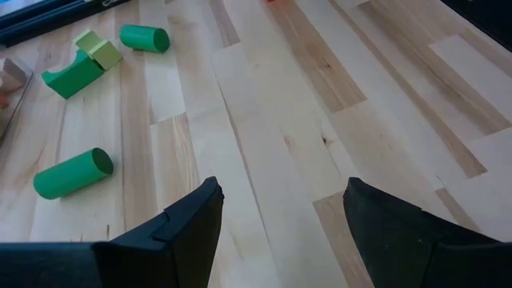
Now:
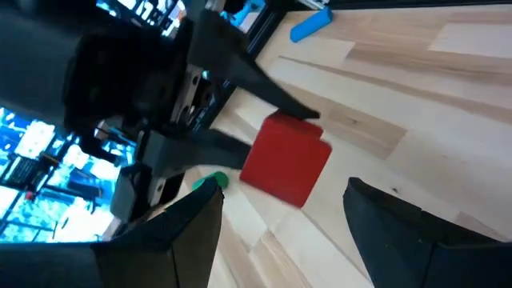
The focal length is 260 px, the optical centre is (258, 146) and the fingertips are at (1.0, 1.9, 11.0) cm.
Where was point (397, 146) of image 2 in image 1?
[350, 106]
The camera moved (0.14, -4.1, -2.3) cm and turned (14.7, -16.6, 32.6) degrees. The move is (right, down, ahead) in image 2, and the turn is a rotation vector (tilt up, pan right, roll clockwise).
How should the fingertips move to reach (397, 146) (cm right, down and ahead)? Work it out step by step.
Same point in image 1: (350, 106)
Lens distortion: small
With the camera's turn undone = (350, 106) rotated by (-14.7, 16.6, -32.6) degrees = (415, 98)
Disparity in y = 98 − 146 = -48 px
Pixels from centre = 98 − 146 = -48 px
Depth = (focal length × move down − pixels from centre × move ahead) / disparity = (260 × (-4.1) − (-48) × (-2.3)) / (-48) = (-1066 − 110.4) / (-48) = -1176.4 / (-48) = 24.5 cm
Right of the camera = (x − centre x) × depth / focal length = (397 − 258) × 24.5 / 260 = 13.1 cm
Down from the camera = (y − centre y) × depth / focal length = (146 − 146) × 24.5 / 260 = 0.0 cm
From the fingertips = (right, down, depth) − fingertips = (13.1, 0.0, 24.5) − (1.0, 1.9, 11.0) = (12.1, -1.9, 13.5) cm
If I closed now, would that point be between the fingertips? no
